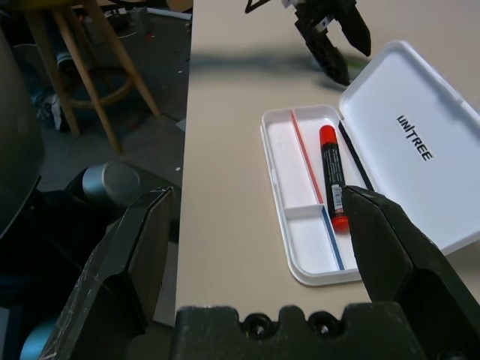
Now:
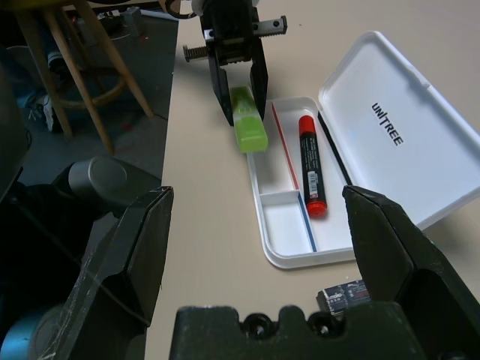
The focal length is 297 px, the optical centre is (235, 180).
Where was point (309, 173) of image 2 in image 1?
[333, 186]
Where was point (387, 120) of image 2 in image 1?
[414, 133]
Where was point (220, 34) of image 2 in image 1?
moved
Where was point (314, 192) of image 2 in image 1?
[339, 206]
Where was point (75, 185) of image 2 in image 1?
[89, 191]
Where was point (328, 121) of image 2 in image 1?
[351, 131]
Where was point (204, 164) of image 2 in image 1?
[224, 175]
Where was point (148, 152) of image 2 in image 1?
[155, 152]
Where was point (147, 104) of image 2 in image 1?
[154, 104]
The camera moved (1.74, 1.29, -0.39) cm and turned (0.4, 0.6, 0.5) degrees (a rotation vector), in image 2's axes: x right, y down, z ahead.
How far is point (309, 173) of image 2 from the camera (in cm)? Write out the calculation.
Same point in image 1: (333, 186)
Lens distortion: small
With the camera's turn undone = (333, 186) rotated by (-0.4, -0.6, -0.5) degrees = (330, 187)
Disparity in x = 330 - 309 = 21 px
Pixels from centre = 330 - 235 = 95 px
Depth = (focal length · move right - pixels from centre · move ahead) / disparity = (297 · 1.74 - 95 · (-0.39)) / 21 = (516.78 - (-37.05)) / 21 = 553.83 / 21 = 26.4 cm
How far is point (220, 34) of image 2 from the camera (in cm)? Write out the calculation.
Same point in image 1: it moved, so can't triangulate
Depth ≈ 26.9 cm
